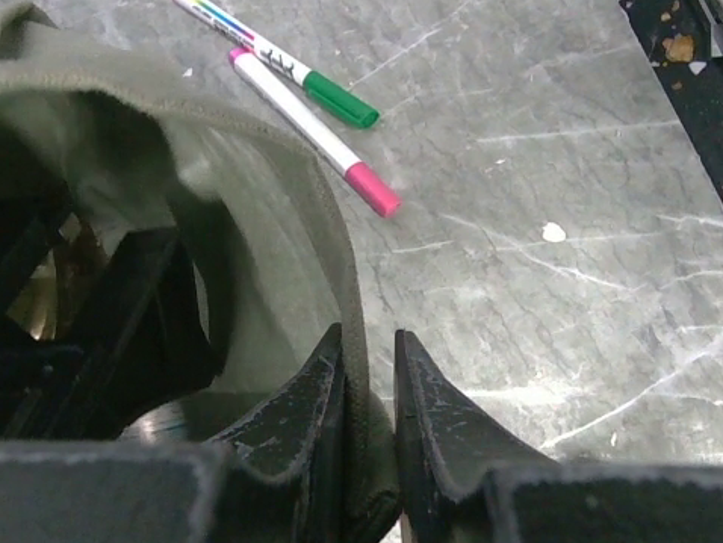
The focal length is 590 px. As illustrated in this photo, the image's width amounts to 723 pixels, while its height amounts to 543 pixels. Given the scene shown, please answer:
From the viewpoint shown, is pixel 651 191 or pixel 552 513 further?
pixel 651 191

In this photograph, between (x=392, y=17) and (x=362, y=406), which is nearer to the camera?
(x=362, y=406)

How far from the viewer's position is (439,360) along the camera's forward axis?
11.81 inches

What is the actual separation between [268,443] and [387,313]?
0.23 meters

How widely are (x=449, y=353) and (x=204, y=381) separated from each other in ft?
0.41

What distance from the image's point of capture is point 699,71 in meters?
0.28

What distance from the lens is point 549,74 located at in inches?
11.05

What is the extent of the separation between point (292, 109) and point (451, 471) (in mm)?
268

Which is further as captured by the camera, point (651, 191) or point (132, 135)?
point (651, 191)

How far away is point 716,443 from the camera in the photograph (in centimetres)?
26.5

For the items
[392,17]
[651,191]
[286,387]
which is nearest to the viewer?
[286,387]

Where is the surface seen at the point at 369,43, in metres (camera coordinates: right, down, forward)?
(0.004, -0.118, 0.305)

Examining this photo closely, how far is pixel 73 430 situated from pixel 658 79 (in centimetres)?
27.2

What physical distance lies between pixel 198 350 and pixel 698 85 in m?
0.26

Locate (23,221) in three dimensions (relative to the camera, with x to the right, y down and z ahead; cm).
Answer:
(-9.5, -1.4, 16.9)

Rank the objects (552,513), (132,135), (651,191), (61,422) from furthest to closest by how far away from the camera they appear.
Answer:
(651,191) → (132,135) → (61,422) → (552,513)

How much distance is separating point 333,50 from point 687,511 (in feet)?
1.01

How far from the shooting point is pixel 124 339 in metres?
0.16

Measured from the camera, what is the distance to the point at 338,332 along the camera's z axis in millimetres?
139

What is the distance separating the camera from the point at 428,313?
0.986 feet

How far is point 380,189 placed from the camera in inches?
11.69

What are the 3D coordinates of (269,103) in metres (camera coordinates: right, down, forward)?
(-0.049, -0.090, 0.317)

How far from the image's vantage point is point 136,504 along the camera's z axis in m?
0.03
